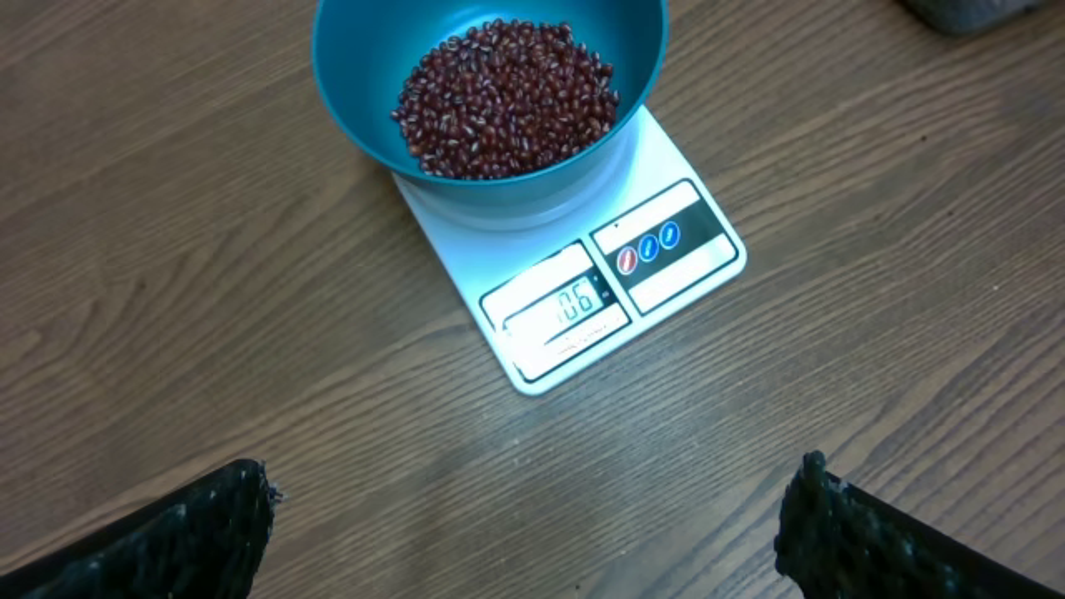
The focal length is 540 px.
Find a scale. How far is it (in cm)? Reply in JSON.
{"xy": [574, 273], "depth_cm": 30.5}
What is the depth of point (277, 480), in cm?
30.6
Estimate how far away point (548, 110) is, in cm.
29.9
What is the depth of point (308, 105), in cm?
37.0
